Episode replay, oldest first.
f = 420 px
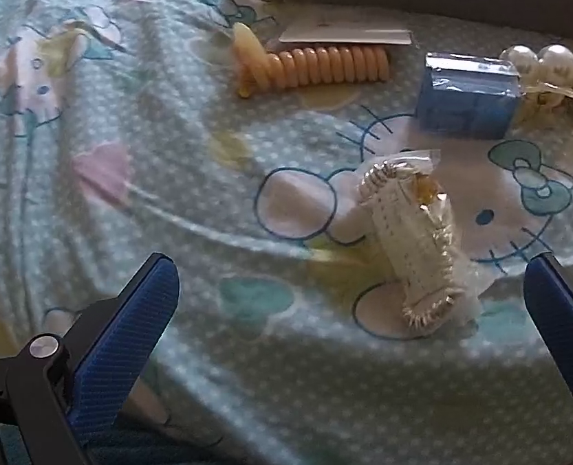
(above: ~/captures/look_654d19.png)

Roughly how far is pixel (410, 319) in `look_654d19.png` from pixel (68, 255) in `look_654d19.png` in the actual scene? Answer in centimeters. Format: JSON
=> {"answer_cm": 14.4}
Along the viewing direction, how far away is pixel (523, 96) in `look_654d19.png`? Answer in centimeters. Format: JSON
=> {"answer_cm": 16.2}
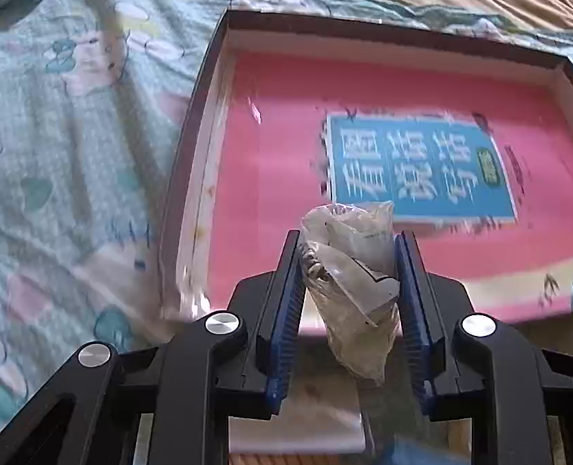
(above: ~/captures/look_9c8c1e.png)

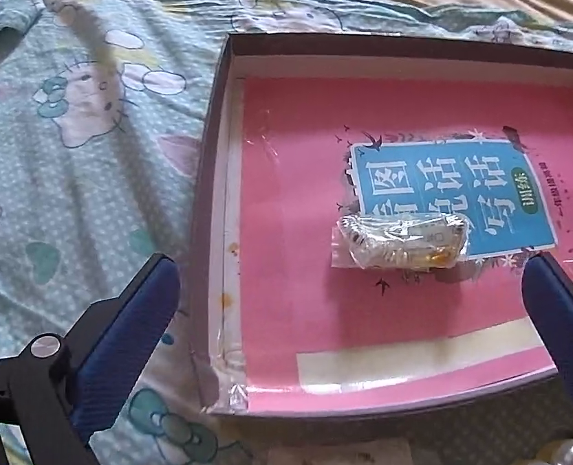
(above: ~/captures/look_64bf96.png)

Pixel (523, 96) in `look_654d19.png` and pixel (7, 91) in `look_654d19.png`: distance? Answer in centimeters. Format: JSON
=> {"answer_cm": 27.8}
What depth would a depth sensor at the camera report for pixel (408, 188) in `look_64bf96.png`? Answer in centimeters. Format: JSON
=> {"answer_cm": 23.8}
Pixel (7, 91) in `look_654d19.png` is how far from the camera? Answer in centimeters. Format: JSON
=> {"answer_cm": 20.2}
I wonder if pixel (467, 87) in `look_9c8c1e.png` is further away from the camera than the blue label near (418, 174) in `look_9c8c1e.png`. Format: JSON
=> {"answer": true}
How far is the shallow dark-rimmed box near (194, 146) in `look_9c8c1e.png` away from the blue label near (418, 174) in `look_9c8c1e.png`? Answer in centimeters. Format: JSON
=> {"answer_cm": 13.7}
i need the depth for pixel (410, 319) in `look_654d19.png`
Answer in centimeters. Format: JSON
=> {"answer_cm": 14.8}
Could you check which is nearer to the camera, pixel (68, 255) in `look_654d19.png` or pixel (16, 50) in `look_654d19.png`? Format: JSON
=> {"answer": "pixel (68, 255) in `look_654d19.png`"}
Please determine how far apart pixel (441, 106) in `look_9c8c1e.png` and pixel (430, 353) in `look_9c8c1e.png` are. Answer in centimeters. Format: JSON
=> {"answer_cm": 26.1}
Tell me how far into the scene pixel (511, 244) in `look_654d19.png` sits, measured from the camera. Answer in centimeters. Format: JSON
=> {"answer_cm": 15.6}
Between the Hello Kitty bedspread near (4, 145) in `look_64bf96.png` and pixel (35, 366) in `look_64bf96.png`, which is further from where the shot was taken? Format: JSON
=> {"answer": "Hello Kitty bedspread near (4, 145) in `look_64bf96.png`"}
